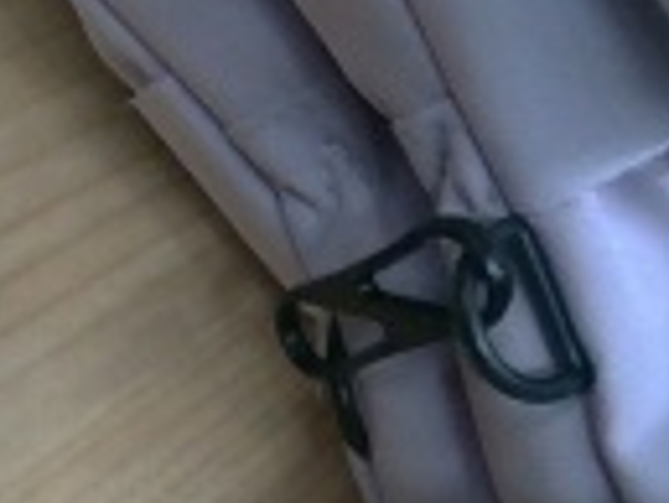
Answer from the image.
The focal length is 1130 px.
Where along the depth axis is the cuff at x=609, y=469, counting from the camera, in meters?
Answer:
0.088
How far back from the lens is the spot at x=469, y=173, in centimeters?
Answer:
8.8
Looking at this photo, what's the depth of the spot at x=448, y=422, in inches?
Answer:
3.8
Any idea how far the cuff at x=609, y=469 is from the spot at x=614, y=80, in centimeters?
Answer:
3.0
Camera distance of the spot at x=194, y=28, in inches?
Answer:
3.9
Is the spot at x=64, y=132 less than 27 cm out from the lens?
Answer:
Yes.
